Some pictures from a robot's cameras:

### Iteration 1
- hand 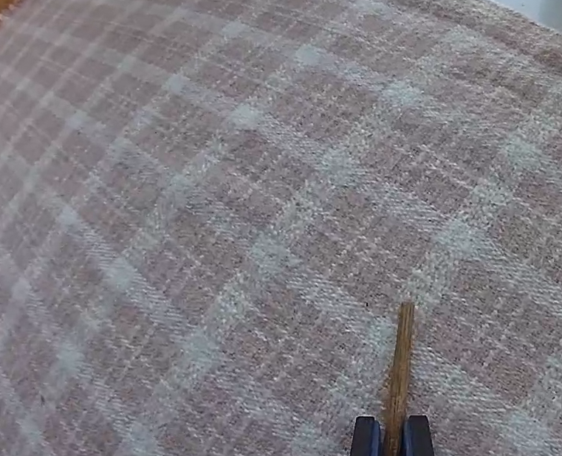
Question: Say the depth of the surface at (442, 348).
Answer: 120 millimetres


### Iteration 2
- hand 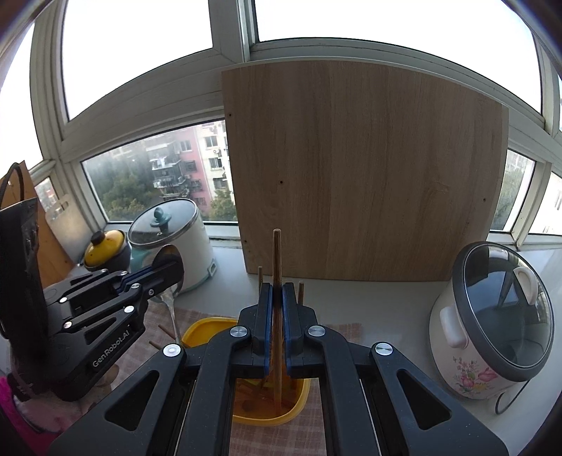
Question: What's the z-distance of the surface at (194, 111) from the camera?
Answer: 341 millimetres


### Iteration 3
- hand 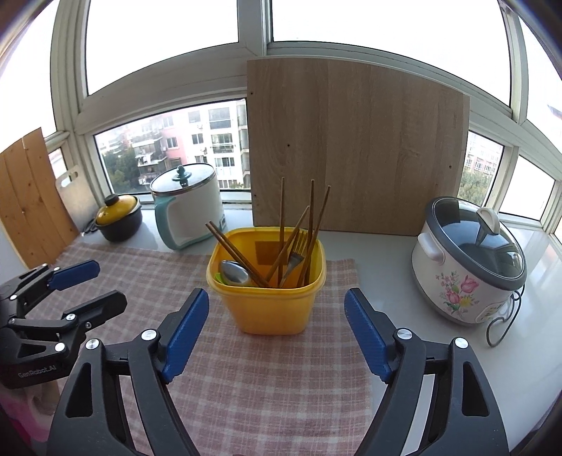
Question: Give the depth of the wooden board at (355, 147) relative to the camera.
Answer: 424 millimetres

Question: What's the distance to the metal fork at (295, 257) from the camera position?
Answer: 318 millimetres


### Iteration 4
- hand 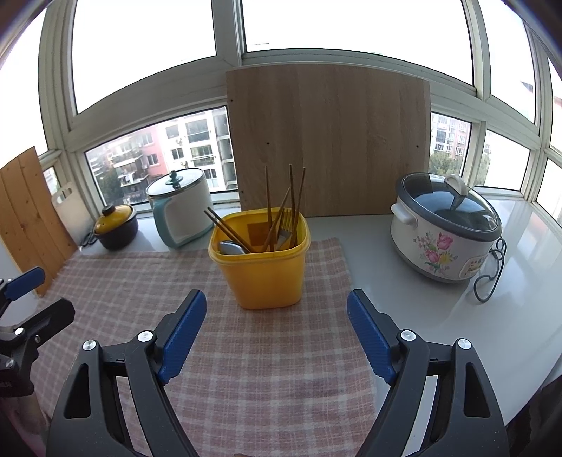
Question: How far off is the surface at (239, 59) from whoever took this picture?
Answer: 421 millimetres

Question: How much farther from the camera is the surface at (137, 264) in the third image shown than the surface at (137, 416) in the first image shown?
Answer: 306 millimetres

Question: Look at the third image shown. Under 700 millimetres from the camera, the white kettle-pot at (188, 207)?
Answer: yes

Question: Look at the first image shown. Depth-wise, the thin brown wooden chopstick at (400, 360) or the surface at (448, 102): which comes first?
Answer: the thin brown wooden chopstick at (400, 360)

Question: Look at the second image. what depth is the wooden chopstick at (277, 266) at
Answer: 126 millimetres

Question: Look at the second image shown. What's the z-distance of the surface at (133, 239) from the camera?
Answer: 364 millimetres

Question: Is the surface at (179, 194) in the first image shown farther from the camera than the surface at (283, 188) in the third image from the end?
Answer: no

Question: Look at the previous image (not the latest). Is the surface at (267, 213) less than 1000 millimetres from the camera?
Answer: yes

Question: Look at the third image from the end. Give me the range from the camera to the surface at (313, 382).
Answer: 274 millimetres

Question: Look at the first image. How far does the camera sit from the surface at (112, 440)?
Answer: 143 millimetres

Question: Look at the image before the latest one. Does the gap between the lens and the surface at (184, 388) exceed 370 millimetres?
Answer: no

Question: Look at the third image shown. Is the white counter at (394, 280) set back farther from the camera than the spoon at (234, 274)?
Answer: yes

